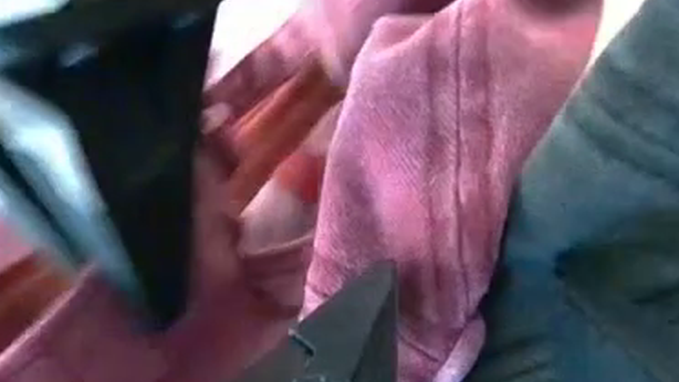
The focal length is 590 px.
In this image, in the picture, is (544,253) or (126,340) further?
(126,340)

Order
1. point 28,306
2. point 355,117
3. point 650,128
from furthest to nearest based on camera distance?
1. point 28,306
2. point 355,117
3. point 650,128

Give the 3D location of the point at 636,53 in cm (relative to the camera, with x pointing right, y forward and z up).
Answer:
(4.9, 9.2, 2.3)

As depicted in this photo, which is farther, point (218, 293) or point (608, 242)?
point (218, 293)

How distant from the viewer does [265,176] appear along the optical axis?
6.20 inches

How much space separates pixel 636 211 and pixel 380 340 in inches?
1.83

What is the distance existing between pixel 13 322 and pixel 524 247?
115 mm

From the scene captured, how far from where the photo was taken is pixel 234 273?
0.149 metres

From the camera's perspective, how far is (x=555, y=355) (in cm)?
9.6

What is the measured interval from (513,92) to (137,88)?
72 millimetres

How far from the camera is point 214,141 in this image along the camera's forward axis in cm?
15.2

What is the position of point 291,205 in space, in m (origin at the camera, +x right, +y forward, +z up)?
(-0.012, 0.152, -0.004)

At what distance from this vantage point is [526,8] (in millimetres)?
110

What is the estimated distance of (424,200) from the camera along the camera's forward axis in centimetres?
10.9

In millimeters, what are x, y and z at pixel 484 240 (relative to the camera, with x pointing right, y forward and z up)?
(26, 103, -9)

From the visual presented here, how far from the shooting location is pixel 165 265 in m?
0.132

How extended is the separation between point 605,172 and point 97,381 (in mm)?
110

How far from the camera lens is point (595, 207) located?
94mm

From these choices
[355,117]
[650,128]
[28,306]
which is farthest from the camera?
[28,306]

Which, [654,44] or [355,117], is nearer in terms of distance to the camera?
[654,44]

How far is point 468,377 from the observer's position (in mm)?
111

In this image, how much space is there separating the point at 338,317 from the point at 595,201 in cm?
4.7

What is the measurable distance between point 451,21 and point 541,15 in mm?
17
